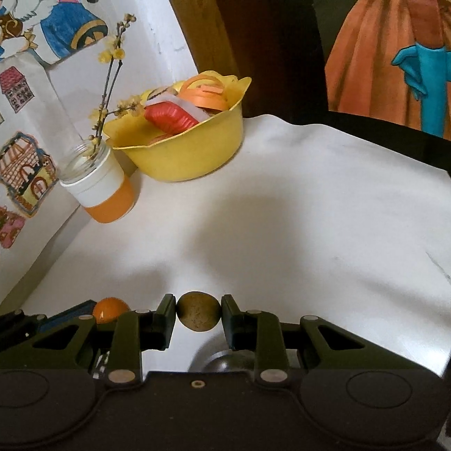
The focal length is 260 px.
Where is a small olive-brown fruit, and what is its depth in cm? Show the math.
Location: (198, 312)
Edges: (198, 291), (198, 332)
Size in pixels = 332 − 291 = 41 px
Actual size ≈ 2.3 cm
Distance = focal length × actual size ÷ size in pixels = 260 × 2.3 ÷ 41 = 14.6 cm
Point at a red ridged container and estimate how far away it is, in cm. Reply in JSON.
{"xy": [173, 116], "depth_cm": 28.1}
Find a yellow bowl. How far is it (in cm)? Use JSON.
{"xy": [192, 152], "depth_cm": 29.8}
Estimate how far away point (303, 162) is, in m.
0.319
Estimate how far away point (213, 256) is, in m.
0.279
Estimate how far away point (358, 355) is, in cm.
5.9
